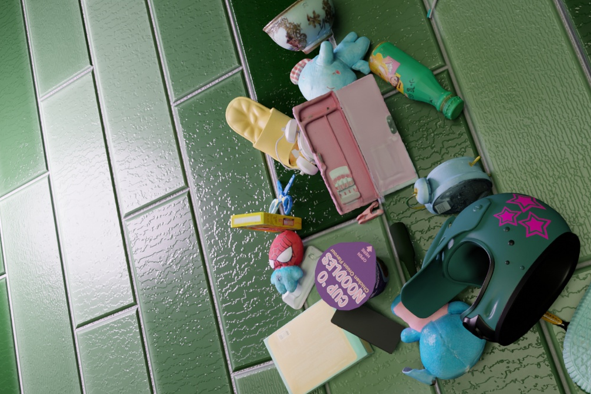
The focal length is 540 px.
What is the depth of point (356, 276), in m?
0.96
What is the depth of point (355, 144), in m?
1.04
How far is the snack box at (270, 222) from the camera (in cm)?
109.8
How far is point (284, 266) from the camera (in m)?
1.08
